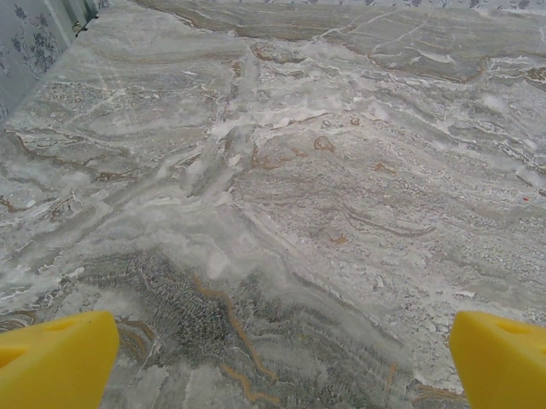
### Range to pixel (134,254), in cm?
~17.9 cm

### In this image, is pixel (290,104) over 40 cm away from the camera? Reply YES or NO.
NO

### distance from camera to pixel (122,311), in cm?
~16.0 cm

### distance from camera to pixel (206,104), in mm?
~256 mm

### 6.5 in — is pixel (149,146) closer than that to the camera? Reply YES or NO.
NO

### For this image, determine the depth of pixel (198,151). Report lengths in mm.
~226 mm

